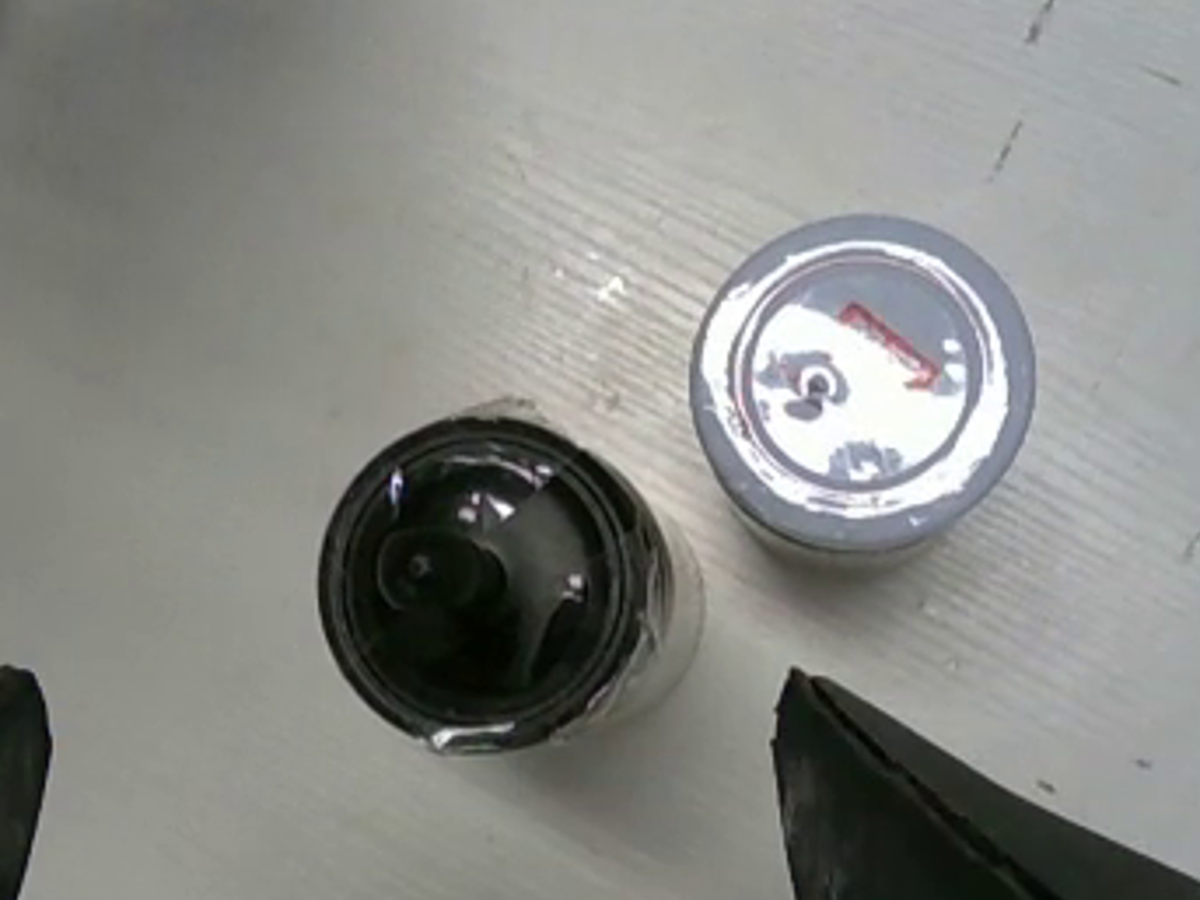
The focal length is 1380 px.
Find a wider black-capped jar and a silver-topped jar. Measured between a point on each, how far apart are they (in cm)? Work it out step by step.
Wider black-capped jar: pixel (509, 600), depth ≈ 24.3 cm
Silver-topped jar: pixel (865, 348), depth ≈ 24.8 cm
Difference in the image plane ≈ 7.9 cm
Depth difference = 24.8 − 24.3 = 0.5 cm
Straight-line distance = √(difference in the image plane² + depth difference²) = √(7.9² + 0.5²) = 7.9 cm
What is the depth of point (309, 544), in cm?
37.2
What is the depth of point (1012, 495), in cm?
32.9
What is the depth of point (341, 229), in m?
0.377
